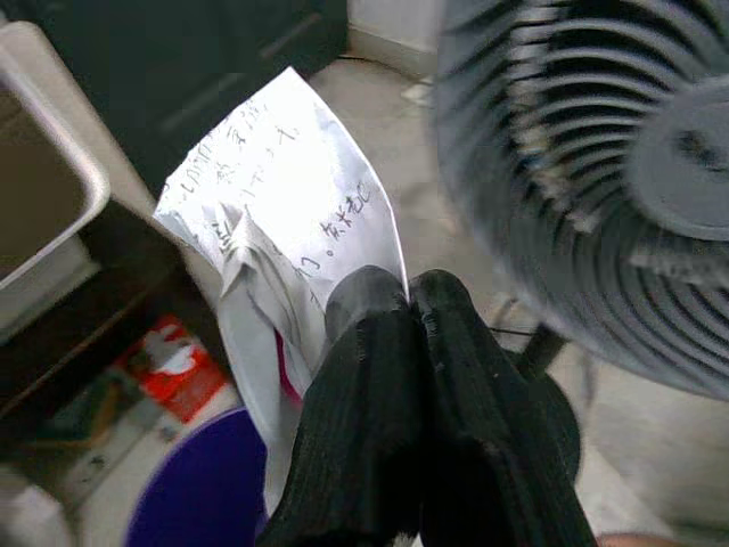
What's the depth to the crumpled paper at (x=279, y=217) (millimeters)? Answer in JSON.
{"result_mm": 123}
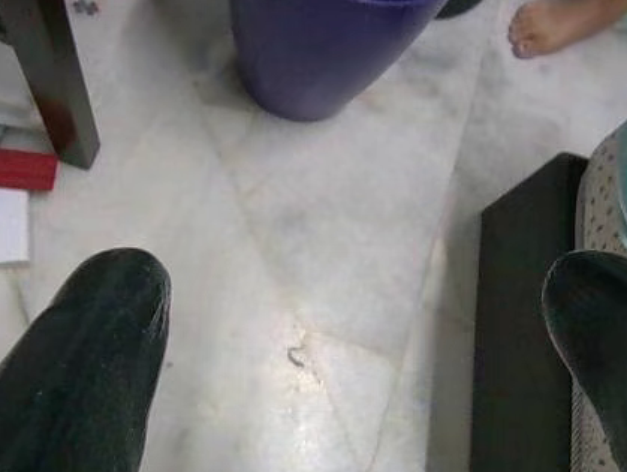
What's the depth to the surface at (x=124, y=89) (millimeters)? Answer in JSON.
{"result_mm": 811}
